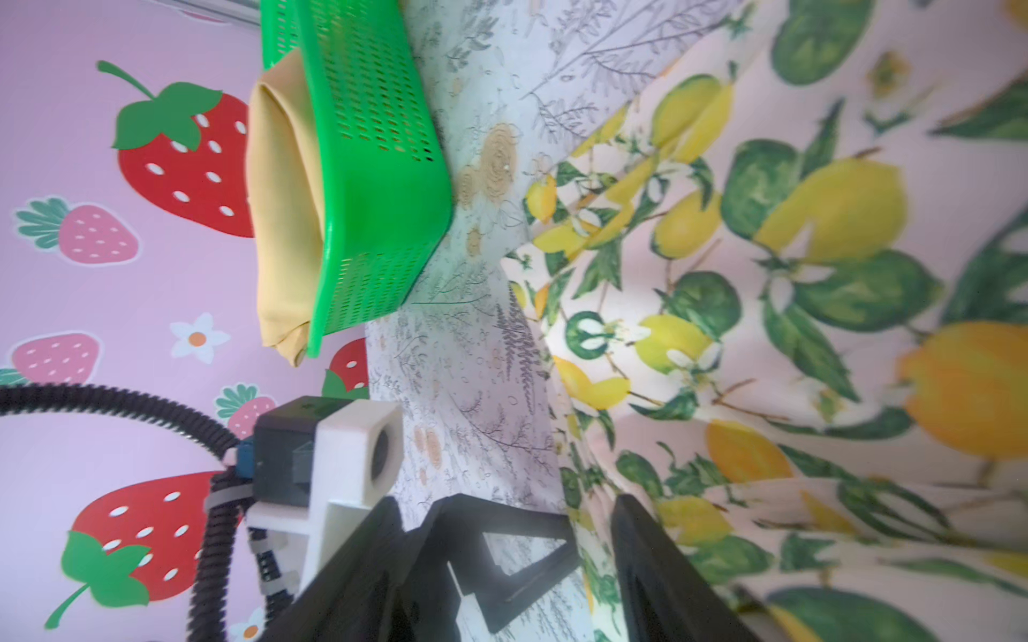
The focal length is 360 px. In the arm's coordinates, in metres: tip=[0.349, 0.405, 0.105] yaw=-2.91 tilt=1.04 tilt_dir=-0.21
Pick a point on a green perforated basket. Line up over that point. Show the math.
Green perforated basket: pixel (383, 166)
Spot straight below the gripper: (654, 451)
Offset right in the picture ≈ -0.169 m
Offset up in the picture ≈ 0.126 m
Picture right, in the arm's axes = (cos(yaw), sin(yaw)) = (cos(-2.91), sin(-2.91)) = (-0.973, -0.230)
Picture up, in the arm's axes = (-sin(yaw), cos(yaw)) = (0.230, -0.973)
Move = offset right * picture right + offset up * picture up = -0.169 * (-0.973, -0.230) + 0.126 * (0.230, -0.973) = (0.193, -0.084) m
Goal = tip + move = (0.349, 0.405) + (0.193, -0.084) = (0.542, 0.321) m
Distance to move = sqrt(0.193^2 + (-0.084)^2) = 0.210 m
Lined up before the move (within 0.02 m)? 0.210 >= 0.02, so no
